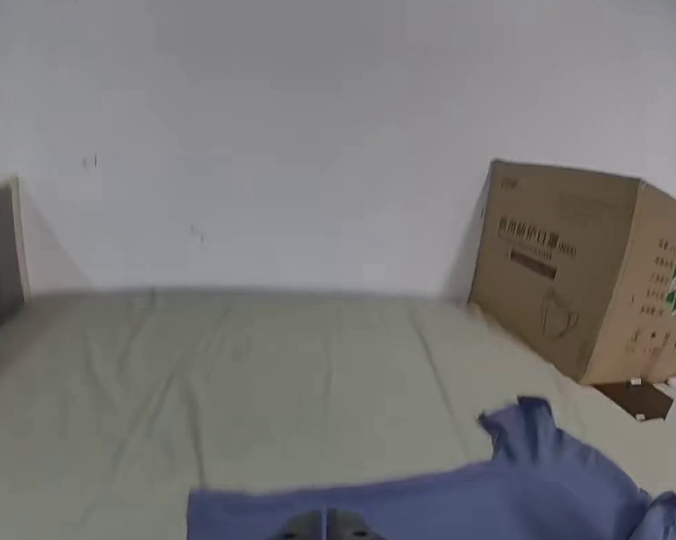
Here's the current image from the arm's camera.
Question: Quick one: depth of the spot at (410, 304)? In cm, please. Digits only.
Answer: 119.8

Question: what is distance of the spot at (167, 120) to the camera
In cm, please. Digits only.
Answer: 101.8

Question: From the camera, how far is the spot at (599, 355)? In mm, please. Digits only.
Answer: 776

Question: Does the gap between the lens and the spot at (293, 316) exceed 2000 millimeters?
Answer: no

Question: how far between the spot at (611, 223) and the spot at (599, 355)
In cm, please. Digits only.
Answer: 31.0

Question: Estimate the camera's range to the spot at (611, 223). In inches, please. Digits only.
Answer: 29.8

